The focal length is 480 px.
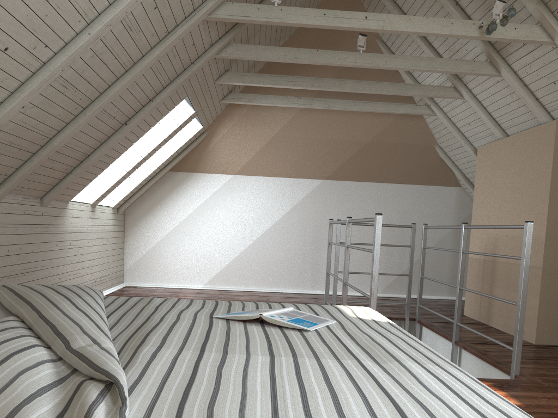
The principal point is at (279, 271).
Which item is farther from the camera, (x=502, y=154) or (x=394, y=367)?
(x=502, y=154)

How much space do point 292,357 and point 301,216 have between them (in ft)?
14.8

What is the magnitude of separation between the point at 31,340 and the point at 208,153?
176 inches

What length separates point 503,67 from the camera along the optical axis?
3295 millimetres

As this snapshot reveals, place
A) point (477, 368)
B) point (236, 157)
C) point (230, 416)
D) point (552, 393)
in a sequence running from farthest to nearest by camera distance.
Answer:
point (236, 157) → point (477, 368) → point (552, 393) → point (230, 416)

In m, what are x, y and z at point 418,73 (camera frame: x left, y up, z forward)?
(-1.26, 1.79, 4.33)

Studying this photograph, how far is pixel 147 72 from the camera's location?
2.81 m

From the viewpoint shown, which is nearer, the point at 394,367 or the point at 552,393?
the point at 394,367

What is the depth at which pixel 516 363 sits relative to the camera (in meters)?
2.57

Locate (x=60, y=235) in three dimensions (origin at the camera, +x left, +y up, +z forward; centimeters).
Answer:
(162, 27, 356)

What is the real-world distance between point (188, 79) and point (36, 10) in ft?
5.73

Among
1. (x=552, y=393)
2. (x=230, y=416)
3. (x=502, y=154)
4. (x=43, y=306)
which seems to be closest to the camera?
(x=230, y=416)

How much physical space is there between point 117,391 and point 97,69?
7.12 ft

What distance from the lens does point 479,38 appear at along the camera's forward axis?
109 inches

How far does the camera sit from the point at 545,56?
297 centimetres

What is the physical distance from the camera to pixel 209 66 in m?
3.49

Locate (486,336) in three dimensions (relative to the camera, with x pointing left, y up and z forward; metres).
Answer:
(-1.26, -0.40, 2.91)

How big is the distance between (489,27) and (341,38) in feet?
6.90

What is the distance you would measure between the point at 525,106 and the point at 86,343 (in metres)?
3.62

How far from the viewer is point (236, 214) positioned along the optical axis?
5371mm

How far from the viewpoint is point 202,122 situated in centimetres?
463

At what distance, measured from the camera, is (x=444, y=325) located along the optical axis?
3.93 metres
